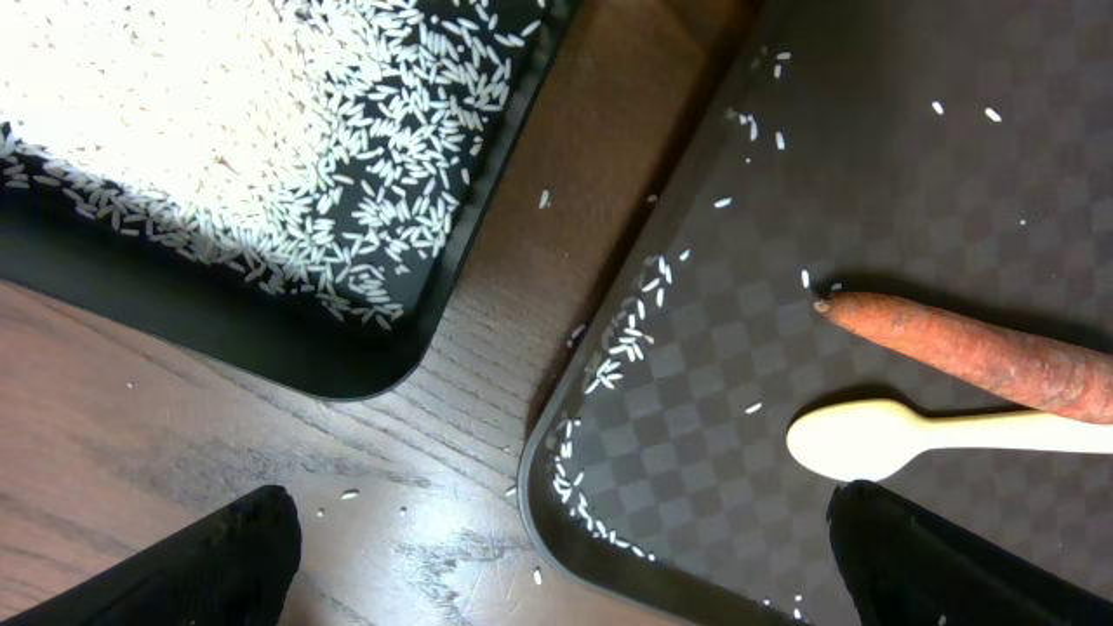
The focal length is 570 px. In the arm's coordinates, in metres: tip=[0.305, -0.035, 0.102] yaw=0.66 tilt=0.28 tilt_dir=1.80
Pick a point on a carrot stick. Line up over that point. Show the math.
Carrot stick: at (1049, 374)
Going straight down, the gripper lands at: (523, 346)
Gap right in the picture ≈ 0.195 m
Gap up in the picture ≈ -0.011 m
Picture right, in the arm's axes = (cos(yaw), sin(yaw)) = (cos(0.66), sin(0.66)) = (0.790, 0.613)
Picture up, in the arm's axes = (-sin(yaw), cos(yaw)) = (-0.613, 0.790)
Move = gap right × picture right + gap up × picture up = 0.195 × (0.790, 0.613) + (-0.011) × (-0.613, 0.790) = (0.161, 0.111) m
Target = tip + move = (0.305, -0.035) + (0.161, 0.111) = (0.466, 0.076) m
Distance to move = √(0.161² + 0.111²) = 0.196 m
Lined up already (within 0.02 m)? 0.196 ≥ 0.02, so no
